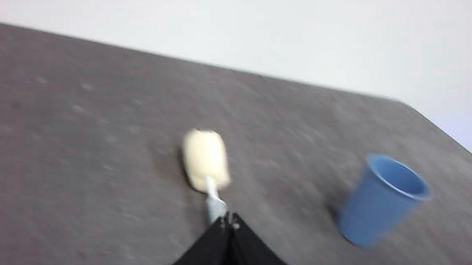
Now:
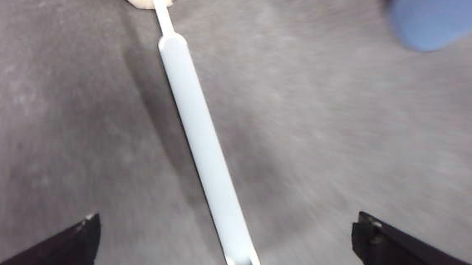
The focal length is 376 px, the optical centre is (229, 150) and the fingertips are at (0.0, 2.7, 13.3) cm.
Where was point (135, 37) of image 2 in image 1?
[191, 203]
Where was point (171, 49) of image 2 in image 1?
[217, 205]
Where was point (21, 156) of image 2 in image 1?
[121, 242]
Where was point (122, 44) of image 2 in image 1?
[184, 204]
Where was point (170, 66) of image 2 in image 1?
[214, 213]
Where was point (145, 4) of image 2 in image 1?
[202, 187]
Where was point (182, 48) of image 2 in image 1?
[223, 206]
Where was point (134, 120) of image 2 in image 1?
[184, 239]
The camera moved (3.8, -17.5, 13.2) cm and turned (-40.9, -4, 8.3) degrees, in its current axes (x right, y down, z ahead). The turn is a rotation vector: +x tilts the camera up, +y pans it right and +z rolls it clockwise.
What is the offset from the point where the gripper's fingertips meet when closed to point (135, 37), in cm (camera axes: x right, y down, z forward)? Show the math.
Match in image 1: (191, 203)
Lens distortion: small
With the camera's turn undone = (191, 203) rotated by (40.9, 4, -8.3) degrees = (201, -87)
Disparity in y = -87 - 37 = -124 px
Pixels from centre = -87 - 150 = -237 px
Depth = (focal length * move down - pixels from centre * move ahead) / disparity = (376 * (-17.5) - (-237) * 13.2) / (-124) = (-6580 - (-3128.4)) / (-124) = -3451.6 / (-124) = 27.8 cm
Right of the camera ≈ -6.8 cm
Down from the camera ≈ -8.3 cm
From the fingertips = (right, down, depth) - fingertips = (-6.8, -8.3, 27.8) - (0.0, 2.7, 13.3) = (-6.8, -11.0, 14.5) cm
Between the fingers? no
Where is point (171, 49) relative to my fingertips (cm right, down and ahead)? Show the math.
Match in image 1: (217, 205)
Lens distortion: small
With the camera's turn undone = (217, 205) rotated by (40.9, 4, -8.3) degrees = (231, -90)
Disparity in y = -90 - 49 = -139 px
Pixels from centre = -90 - 150 = -240 px
Depth = (focal length * move down - pixels from centre * move ahead) / disparity = (376 * (-17.5) - (-240) * 13.2) / (-139) = (-6580 - (-3168)) / (-139) = -3412 / (-139) = 24.5 cm
Right of the camera = (x - centre x) * depth / focal length = (171 - 229) * 24.5 / 376 = -3.8 cm
Down from the camera = (y - centre y) * depth / focal length = (49 - 150) * 24.5 / 376 = -6.6 cm
From the fingertips = (right, down, depth) - fingertips = (-3.8, -6.6, 24.5) - (0.0, 2.7, 13.3) = (-3.8, -9.3, 11.2) cm
Between the fingers? no
